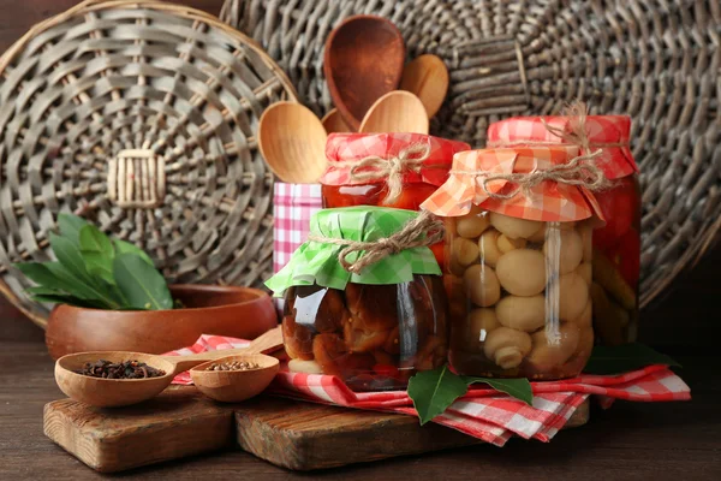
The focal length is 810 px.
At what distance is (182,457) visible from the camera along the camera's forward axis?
0.63 m

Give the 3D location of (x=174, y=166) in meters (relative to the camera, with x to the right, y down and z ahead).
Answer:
(-0.25, -0.10, 1.12)

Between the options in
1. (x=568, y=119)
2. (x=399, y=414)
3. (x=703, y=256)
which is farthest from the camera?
(x=703, y=256)

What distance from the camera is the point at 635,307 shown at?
33.5 inches

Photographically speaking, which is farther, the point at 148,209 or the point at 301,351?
the point at 148,209

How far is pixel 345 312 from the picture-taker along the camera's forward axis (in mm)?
673

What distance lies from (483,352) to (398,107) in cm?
38

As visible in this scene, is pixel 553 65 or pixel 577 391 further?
pixel 553 65

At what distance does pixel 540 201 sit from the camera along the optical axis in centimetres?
68

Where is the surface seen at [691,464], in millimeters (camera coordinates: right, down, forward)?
(254, 172, 625)

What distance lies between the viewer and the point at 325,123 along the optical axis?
3.56 feet

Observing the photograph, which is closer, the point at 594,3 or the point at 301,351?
the point at 301,351

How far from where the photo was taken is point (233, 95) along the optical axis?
112 centimetres

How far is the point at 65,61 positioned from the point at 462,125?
21.6 inches

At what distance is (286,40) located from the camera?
1.13 meters

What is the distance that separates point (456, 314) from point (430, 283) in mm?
45

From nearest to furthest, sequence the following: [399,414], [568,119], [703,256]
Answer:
[399,414]
[568,119]
[703,256]

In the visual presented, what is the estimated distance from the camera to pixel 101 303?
3.24ft

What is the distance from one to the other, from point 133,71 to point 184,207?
0.64 feet

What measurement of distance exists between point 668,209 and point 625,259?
0.26 metres

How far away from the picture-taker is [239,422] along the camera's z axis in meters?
0.65

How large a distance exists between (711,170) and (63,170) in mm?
862

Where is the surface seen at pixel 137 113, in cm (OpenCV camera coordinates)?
(-30, -17, 111)
